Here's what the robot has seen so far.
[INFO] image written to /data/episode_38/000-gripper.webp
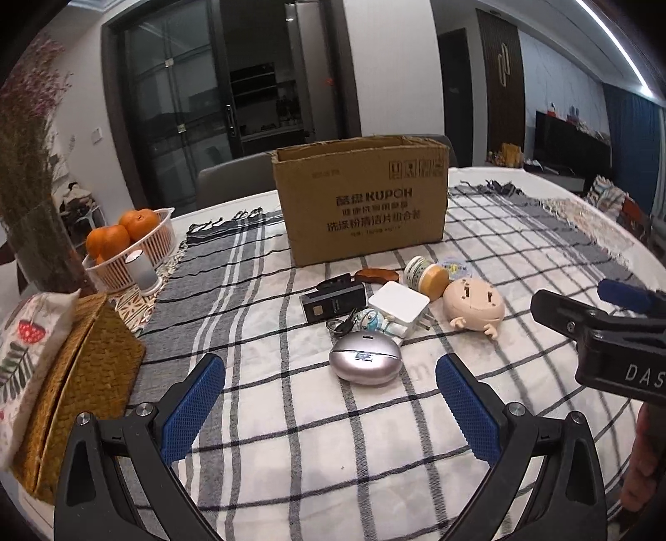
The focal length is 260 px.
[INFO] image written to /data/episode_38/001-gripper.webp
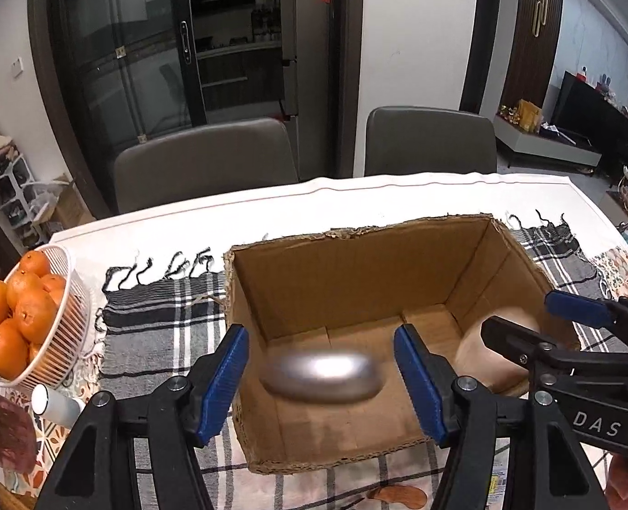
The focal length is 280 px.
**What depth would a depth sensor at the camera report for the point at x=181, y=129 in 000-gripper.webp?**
47.8 inches

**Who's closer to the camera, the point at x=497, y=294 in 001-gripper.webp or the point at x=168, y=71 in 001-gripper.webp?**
the point at x=497, y=294 in 001-gripper.webp

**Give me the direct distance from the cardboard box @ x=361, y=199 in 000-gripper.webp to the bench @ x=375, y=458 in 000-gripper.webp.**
11.1 inches

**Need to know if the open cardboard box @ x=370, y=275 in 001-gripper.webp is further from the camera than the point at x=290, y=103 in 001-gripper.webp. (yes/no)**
no

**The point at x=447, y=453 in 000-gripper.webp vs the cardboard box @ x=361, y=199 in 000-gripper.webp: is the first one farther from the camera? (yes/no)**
no

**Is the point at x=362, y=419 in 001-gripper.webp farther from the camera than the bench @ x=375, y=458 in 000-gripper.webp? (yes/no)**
yes

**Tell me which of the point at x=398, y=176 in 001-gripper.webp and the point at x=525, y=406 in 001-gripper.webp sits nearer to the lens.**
the point at x=525, y=406 in 001-gripper.webp

